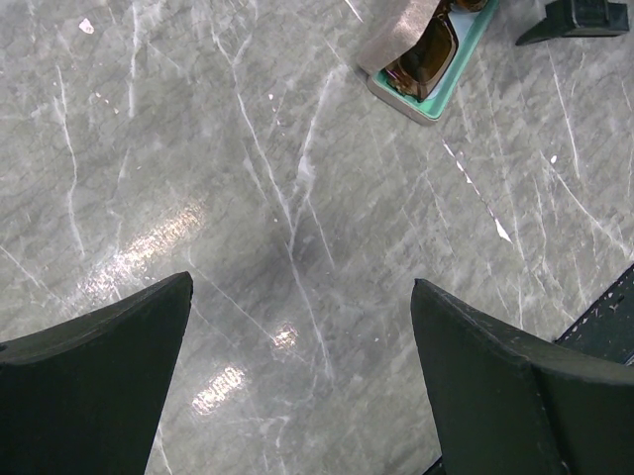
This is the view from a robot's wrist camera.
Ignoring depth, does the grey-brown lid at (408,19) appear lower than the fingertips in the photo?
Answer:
No.
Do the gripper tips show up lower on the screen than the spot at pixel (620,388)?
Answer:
No.
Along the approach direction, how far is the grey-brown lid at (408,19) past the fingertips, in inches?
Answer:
Estimated 6.8in.
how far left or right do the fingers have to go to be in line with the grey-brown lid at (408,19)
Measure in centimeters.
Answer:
Close to 6.0cm right.
